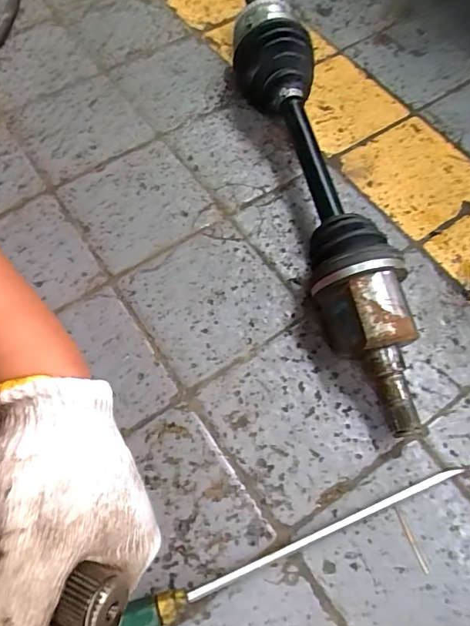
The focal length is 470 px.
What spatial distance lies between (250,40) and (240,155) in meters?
0.13

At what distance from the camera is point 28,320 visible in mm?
222

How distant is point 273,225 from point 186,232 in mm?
99

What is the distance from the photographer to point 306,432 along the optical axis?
0.44m

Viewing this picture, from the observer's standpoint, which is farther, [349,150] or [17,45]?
[17,45]

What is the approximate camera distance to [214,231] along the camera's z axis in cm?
53.2

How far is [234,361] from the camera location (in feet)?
1.53

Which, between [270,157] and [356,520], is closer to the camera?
[356,520]

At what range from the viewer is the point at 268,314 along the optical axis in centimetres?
49.0

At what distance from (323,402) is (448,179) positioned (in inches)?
12.86

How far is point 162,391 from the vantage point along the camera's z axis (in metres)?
0.45

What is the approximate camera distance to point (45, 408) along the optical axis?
0.703 ft

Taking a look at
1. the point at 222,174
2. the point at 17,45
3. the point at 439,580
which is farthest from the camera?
the point at 17,45

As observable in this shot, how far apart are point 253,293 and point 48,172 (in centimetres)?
30.3

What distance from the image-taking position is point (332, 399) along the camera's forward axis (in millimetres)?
452

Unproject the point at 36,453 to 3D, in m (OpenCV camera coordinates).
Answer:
(-0.087, 0.062, 0.203)

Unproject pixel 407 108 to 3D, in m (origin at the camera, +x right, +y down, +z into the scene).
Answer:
(0.229, -0.271, 0.619)

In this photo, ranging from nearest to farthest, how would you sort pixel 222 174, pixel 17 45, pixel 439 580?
pixel 439 580 → pixel 222 174 → pixel 17 45

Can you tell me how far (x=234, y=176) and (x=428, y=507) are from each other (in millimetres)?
407

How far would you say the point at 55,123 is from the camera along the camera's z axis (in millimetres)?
602

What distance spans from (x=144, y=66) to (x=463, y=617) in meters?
0.72

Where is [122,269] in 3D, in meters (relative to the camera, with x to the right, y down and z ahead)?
(-0.124, -0.047, 0.510)

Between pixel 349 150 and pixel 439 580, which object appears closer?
pixel 439 580
